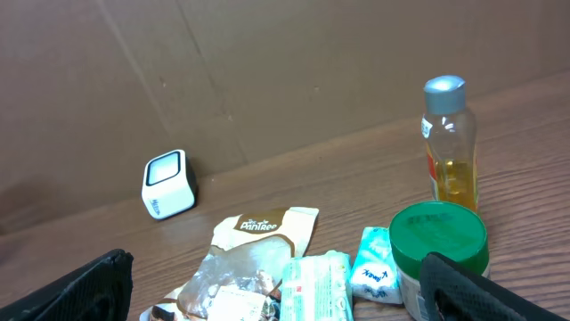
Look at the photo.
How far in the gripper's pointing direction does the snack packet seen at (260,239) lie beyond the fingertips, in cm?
Looks like 22.5 cm.
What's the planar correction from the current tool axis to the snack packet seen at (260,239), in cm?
It's 3.0 cm left and 17.8 cm down.
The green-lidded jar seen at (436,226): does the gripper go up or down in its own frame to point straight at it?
It's down.
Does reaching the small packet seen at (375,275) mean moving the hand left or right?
Right, no doubt.
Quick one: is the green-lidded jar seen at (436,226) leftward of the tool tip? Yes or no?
no
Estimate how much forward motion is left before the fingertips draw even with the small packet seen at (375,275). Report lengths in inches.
Approximately 4.9 in.
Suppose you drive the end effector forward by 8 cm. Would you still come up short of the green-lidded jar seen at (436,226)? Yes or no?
yes
